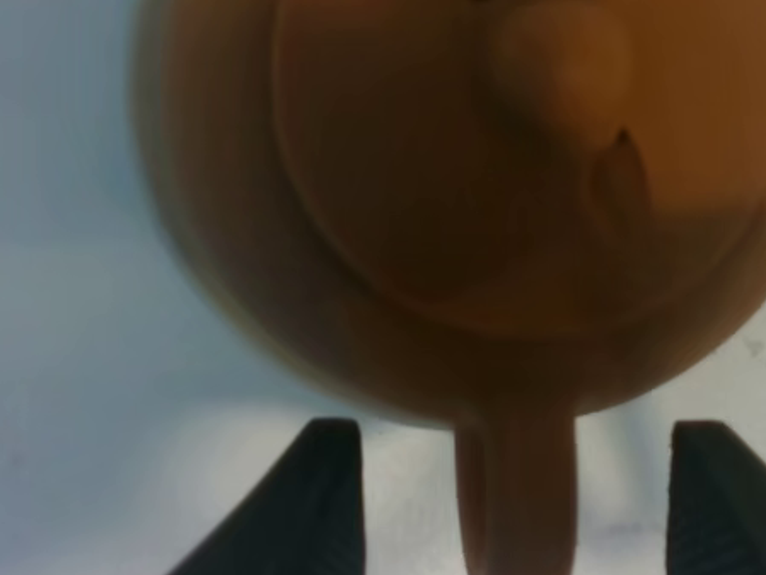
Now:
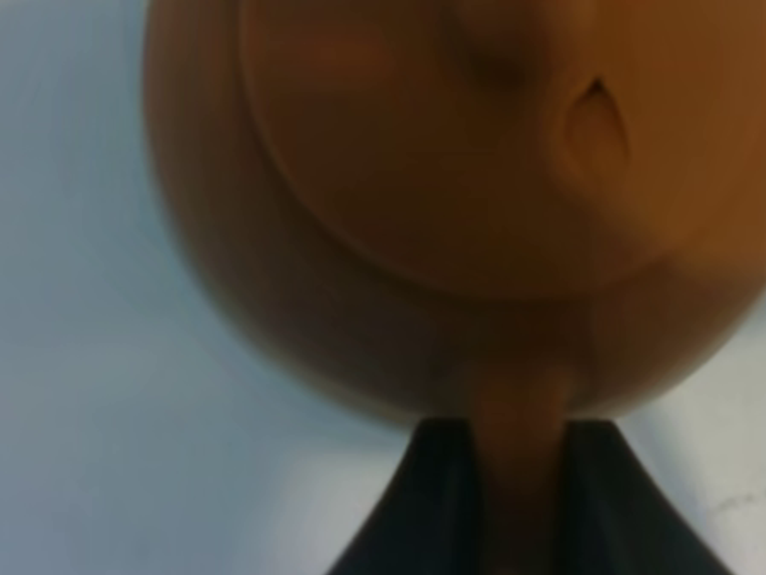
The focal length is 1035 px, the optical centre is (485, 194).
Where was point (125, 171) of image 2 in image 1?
[105, 69]
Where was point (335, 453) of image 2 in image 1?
[250, 399]
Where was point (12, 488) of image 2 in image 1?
out of view
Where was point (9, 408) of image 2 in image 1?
out of view
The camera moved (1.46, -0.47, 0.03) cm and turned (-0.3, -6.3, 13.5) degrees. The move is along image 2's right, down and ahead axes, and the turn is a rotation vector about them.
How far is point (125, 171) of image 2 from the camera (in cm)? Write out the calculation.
Match in image 1: (105, 69)
Lens distortion: small
Without the rotation = (105, 69) rotated by (0.3, 6.3, -13.5) degrees = (210, 144)
Parallax in x = 210 - 125 = 85 px
Pixels from centre = 210 - 485 = -275 px
Depth = (focal length × move right - pixels from centre × move ahead) / parallax = (1035 × 1.46 - (-275) × 0.03) / 85 = (1511.1 - (-8.25)) / 85 = 1519.35 / 85 = 17.9 cm
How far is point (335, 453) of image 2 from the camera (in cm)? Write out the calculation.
Match in image 1: (250, 399)
Lens distortion: small
Without the rotation = (250, 399) rotated by (0.3, 6.3, -13.5) degrees = (419, 425)
Parallax in x = 419 - 335 = 84 px
Pixels from centre = 419 - 485 = -66 px
Depth = (focal length × move right - pixels from centre × move ahead) / parallax = (1035 × 1.46 - (-66) × 0.03) / 84 = (1511.1 - (-1.98)) / 84 = 1513.08 / 84 = 18.0 cm
